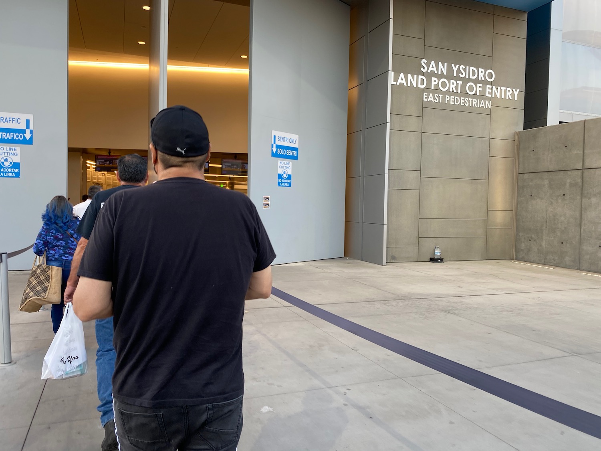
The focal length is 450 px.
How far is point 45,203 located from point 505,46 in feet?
39.3

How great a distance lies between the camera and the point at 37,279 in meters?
3.85

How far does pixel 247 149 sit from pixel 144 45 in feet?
16.5

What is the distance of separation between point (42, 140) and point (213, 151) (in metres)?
8.41

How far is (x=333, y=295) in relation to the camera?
7.12 meters

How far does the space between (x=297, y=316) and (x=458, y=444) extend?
3.15 m

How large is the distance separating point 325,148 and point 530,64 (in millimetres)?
7251

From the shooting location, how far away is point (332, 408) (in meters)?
3.23

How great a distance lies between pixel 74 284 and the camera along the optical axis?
281cm

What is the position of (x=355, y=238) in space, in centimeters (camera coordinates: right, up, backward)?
(146, -34, -1201)

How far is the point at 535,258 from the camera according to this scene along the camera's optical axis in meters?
11.9

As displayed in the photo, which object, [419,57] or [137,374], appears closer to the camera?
[137,374]

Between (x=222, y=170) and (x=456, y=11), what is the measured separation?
992cm

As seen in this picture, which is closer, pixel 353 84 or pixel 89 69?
pixel 353 84

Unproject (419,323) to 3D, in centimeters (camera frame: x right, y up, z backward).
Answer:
(144, -119, -551)

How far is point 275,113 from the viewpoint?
33.7 ft

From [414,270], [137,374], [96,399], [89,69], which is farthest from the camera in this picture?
[89,69]

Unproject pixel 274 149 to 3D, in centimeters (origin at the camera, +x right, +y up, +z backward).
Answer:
(-59, 172, -1025)

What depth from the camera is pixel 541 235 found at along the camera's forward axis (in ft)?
38.5

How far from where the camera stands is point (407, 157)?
11242 mm

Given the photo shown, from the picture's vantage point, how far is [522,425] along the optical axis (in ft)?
9.96

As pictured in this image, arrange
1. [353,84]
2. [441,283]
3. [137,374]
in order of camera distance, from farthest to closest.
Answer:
[353,84], [441,283], [137,374]

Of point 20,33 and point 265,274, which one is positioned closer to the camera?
point 265,274
